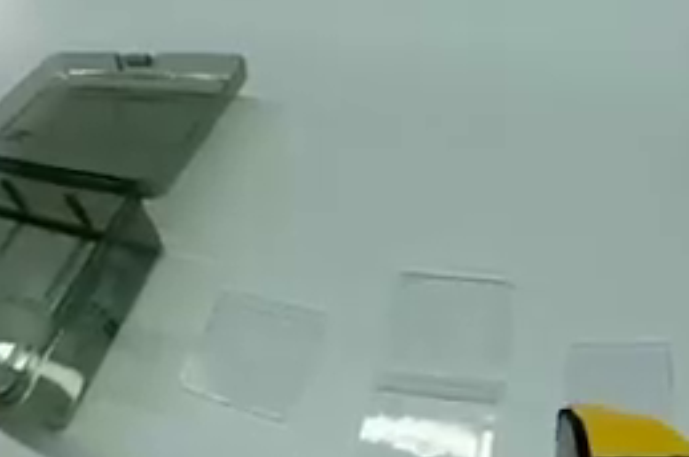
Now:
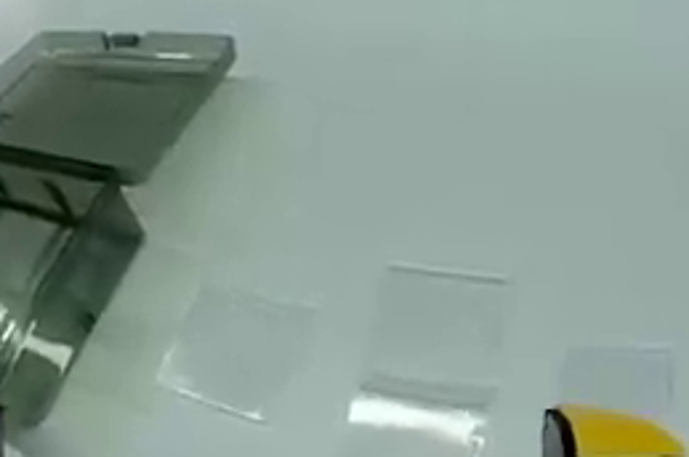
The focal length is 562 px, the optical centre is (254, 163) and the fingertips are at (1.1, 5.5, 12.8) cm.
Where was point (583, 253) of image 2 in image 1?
[583, 256]
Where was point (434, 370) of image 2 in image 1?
[444, 368]
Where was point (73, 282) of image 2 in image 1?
[96, 293]
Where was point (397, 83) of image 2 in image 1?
[402, 99]
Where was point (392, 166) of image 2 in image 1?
[399, 177]
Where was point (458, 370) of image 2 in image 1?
[468, 368]
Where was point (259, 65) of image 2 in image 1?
[269, 84]
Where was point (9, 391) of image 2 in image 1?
[33, 399]
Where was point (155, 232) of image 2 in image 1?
[172, 245]
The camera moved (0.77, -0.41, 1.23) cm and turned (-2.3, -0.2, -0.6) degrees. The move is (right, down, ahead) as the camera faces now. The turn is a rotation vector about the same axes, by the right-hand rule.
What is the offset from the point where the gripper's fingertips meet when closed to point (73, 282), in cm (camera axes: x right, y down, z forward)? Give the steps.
In image 1: (96, 293)
Lens distortion: too large to triangulate
Estimated depth ≈ 22.3 cm
Right of the camera ≈ -7.6 cm
Down from the camera ≈ 5.0 cm
From the fingertips = (right, down, depth) − fingertips = (-7.6, 5.0, 22.3) − (1.1, 5.5, 12.8) = (-8.7, -0.5, 9.5) cm
Would closing now pinch that exact spot? no
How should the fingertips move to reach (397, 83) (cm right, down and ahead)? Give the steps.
In image 1: (402, 99)
Lens distortion: small
With the camera's turn undone = (402, 99) rotated by (2.3, 0.2, 0.6) degrees = (406, 78)
Parallax in x = 406 − 397 = 9 px, too small to triangulate
Estimated depth ≈ 31.0 cm
Right of the camera ≈ 8.1 cm
Down from the camera ≈ -4.5 cm
From the fingertips = (right, down, depth) − fingertips = (8.1, -4.5, 31.0) − (1.1, 5.5, 12.8) = (7.0, -10.0, 18.2) cm
Would closing now pinch that exact spot? no
